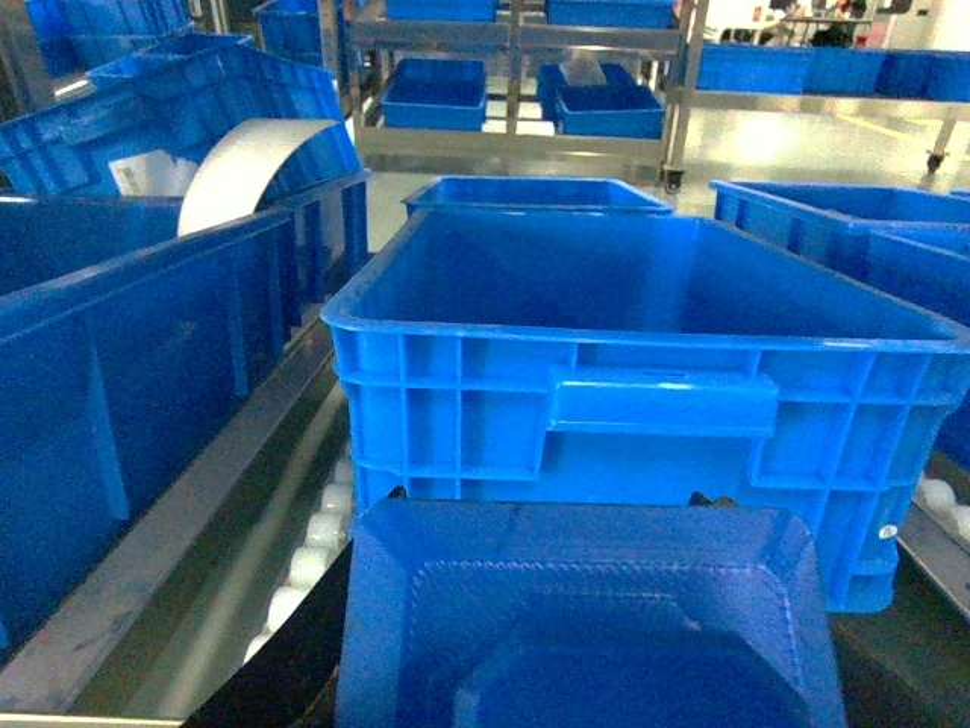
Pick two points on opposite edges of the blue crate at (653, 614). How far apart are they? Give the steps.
True size ≈ 4.9 cm
Opposite edges: (347, 614), (823, 614)
Size in the image = 823 − 347 = 476 px
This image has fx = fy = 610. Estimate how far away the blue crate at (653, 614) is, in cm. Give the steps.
Distance = focal length × true size / size in the image = 610 × 4.9 / 476 = 6.3 cm
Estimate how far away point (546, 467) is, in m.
0.307
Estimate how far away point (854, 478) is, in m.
0.307
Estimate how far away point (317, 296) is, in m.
0.807
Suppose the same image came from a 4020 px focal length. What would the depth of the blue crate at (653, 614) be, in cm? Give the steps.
Distance = focal length × true size / size in the image = 4020 × 4.9 / 476 = 41.4 cm
